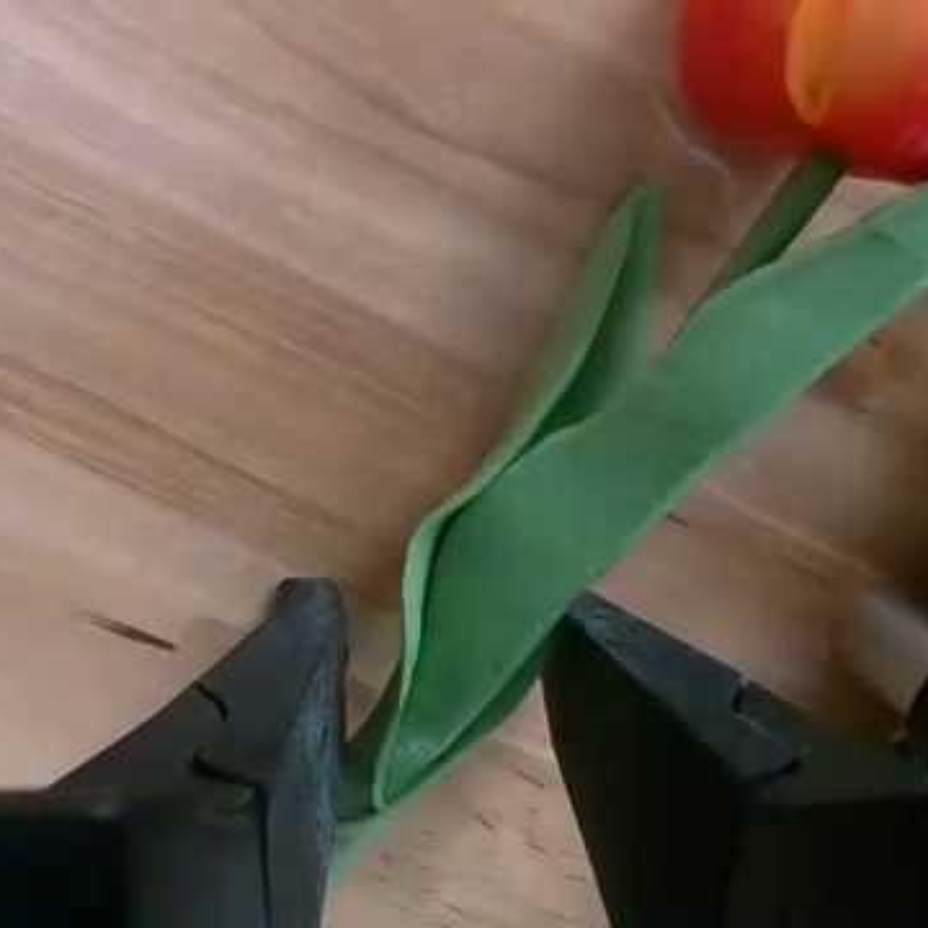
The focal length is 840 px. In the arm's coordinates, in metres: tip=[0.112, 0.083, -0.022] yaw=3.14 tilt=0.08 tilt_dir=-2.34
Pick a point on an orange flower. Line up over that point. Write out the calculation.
Orange flower: pixel (913, 63)
Spot straight below the gripper: (456, 607)
Error right in the image ≈ 0.033 m
Error up in the image ≈ 0.061 m
Image right, in the arm's axes = (cos(yaw), sin(yaw)) = (cos(3.14), sin(3.14)) = (-1.000, 0.002)
Image up, in the arm's axes = (-sin(yaw), cos(yaw)) = (-0.002, -1.000)
Move = error right * image right + error up * image up = 0.033 * (-1.000, 0.002) + 0.061 * (-0.002, -1.000) = (-0.033, -0.061) m
Goal = tip + move = (0.112, 0.083) + (-0.033, -0.061) = (0.079, 0.022) m
Length of the move = sqrt((-0.033)^2 + (-0.061)^2) = 0.069 m
Already lined up (within 0.02 m)? 0.069 >= 0.02, so no
